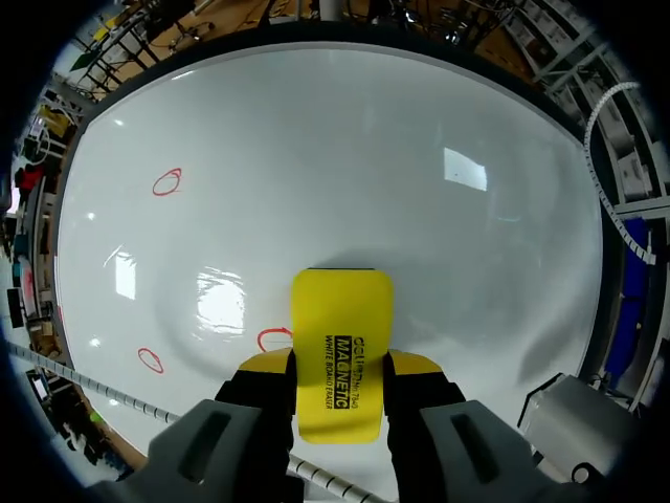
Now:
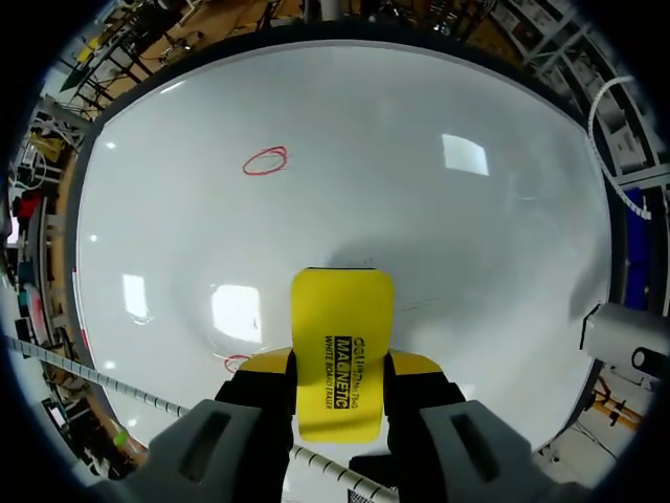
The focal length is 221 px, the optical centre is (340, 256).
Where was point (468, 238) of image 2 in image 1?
hidden
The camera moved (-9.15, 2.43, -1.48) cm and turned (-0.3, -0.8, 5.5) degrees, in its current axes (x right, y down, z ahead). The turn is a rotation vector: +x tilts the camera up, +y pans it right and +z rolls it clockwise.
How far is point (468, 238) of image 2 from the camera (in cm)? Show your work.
In image 1: hidden, so can't triangulate
Depth ≈ 14.8 cm
